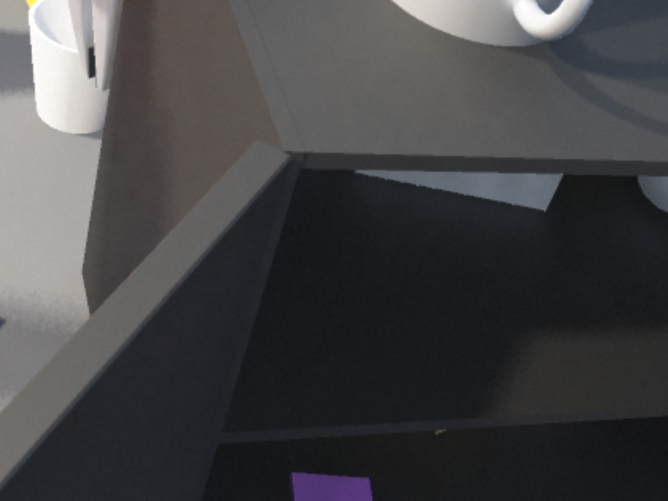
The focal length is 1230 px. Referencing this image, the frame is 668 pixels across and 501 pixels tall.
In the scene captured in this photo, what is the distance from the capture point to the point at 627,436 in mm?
817

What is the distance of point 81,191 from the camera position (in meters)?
0.870

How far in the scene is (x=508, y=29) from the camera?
51.1 cm

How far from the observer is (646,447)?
81.3cm

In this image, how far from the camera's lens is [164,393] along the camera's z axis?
0.412 meters
